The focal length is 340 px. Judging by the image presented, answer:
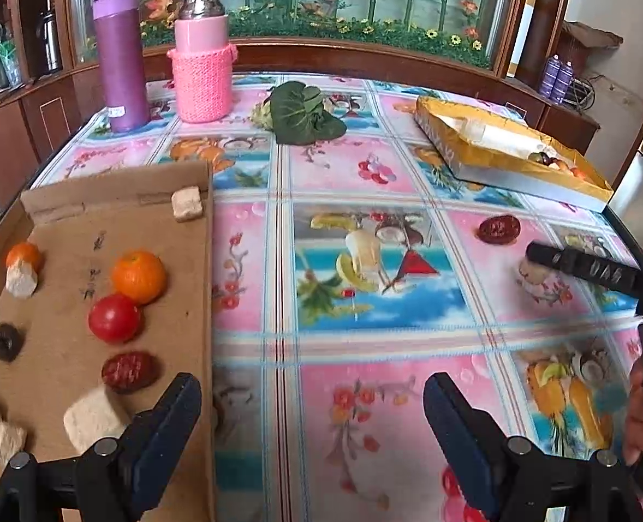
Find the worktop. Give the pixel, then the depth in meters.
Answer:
(370, 343), 0.199 meters

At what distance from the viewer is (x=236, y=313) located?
8.05 inches

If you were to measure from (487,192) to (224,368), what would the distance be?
332 millimetres

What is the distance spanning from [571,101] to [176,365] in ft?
5.925

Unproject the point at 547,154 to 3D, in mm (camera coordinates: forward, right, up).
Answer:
(473, 398, 195)

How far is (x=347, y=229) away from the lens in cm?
26.9

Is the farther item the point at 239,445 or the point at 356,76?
the point at 356,76

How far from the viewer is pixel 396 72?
115.0cm

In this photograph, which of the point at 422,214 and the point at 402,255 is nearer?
the point at 402,255

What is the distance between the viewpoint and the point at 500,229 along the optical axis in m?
0.272

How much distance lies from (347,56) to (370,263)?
114.7cm

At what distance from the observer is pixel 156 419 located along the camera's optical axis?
0.081 metres

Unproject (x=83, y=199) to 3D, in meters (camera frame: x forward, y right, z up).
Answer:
(0.247, -0.216, 0.060)

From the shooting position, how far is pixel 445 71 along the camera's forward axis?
1.149 metres

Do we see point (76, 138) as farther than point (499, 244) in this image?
Yes

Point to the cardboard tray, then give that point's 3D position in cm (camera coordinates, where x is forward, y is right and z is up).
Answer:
[59,349], at (16.2, -16.8, -5.4)

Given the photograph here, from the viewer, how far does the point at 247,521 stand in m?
0.120

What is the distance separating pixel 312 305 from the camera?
215 mm

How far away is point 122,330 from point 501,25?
5.394ft
